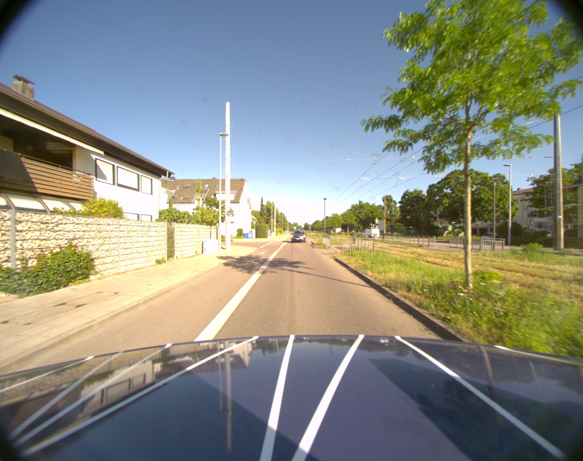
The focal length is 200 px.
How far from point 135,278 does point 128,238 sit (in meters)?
1.52

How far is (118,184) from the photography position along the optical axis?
12650 millimetres

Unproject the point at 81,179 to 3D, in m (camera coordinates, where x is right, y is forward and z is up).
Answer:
(-10.03, 9.72, 2.53)

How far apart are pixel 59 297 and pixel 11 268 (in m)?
1.05

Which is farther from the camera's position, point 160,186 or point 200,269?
point 160,186

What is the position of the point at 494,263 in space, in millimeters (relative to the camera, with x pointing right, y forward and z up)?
(8759, 8882, -1349)

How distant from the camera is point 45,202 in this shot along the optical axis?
8.72 meters

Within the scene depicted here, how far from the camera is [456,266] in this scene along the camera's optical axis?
8.07m

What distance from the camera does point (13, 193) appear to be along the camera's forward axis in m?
7.76

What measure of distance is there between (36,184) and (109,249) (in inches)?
203

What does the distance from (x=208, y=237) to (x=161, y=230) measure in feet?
15.9

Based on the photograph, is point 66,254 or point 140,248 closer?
point 66,254

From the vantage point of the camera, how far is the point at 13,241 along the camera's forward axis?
4.30m

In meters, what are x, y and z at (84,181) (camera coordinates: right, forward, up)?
(-10.22, 10.06, 2.52)

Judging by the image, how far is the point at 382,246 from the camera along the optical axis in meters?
19.0

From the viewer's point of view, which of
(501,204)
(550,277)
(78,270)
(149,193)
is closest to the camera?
(78,270)

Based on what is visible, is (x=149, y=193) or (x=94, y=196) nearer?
(x=94, y=196)

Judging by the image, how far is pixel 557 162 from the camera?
52.5 ft

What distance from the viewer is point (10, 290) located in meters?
4.16

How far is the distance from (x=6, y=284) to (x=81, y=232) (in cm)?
181

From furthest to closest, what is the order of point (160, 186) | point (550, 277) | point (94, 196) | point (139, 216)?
point (160, 186) > point (139, 216) > point (94, 196) > point (550, 277)

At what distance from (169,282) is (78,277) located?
2.09 m

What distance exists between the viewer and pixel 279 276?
25.0 ft
